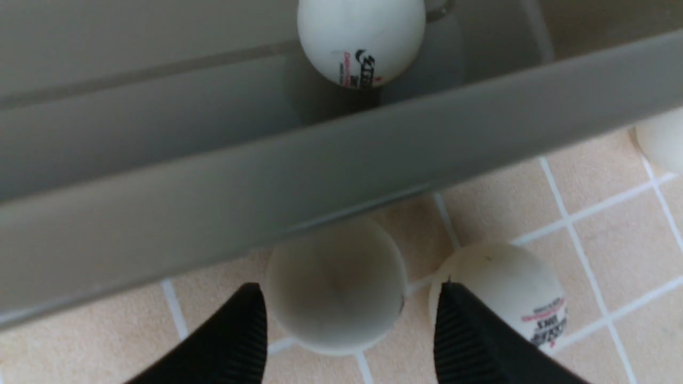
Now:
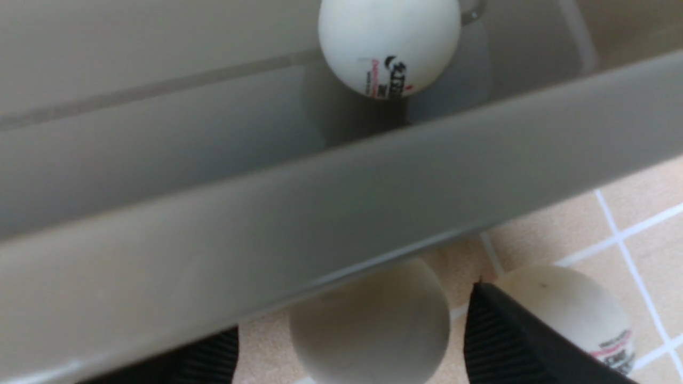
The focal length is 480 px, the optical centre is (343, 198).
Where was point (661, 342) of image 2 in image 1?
[600, 315]
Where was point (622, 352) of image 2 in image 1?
[553, 317]
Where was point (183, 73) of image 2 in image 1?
[172, 59]
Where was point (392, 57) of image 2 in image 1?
[362, 51]
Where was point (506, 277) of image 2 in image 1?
[460, 251]
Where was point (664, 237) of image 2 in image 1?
[609, 221]
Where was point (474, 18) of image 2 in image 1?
[443, 14]
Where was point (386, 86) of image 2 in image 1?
[357, 77]
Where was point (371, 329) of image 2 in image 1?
[334, 291]
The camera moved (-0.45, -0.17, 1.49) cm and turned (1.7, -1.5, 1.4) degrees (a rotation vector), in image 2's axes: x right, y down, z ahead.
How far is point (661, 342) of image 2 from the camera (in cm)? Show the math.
In image 1: (600, 315)
Lens distortion: small
With the camera's turn undone = (600, 315) rotated by (-1.7, 1.5, -1.4) degrees = (621, 325)
Parallax in x = 621 - 661 = -40 px
Pixels from centre = 621 - 343 = 278 px
Depth = (focal length * move right - pixels from centre * move ahead) / parallax = (480 * (-0.45) - 278 * 1.49) / (-40) = (-216 - 414.22) / (-40) = -630.22 / (-40) = 15.8 cm
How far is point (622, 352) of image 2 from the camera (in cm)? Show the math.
In image 1: (553, 317)
Lens distortion: small
With the camera's turn undone = (553, 317) rotated by (-1.7, 1.5, -1.4) degrees = (573, 328)
Parallax in x = 573 - 622 = -49 px
Pixels from centre = 573 - 343 = 230 px
Depth = (focal length * move right - pixels from centre * move ahead) / parallax = (480 * (-0.45) - 230 * 1.49) / (-49) = (-216 - 342.7) / (-49) = -558.7 / (-49) = 11.4 cm
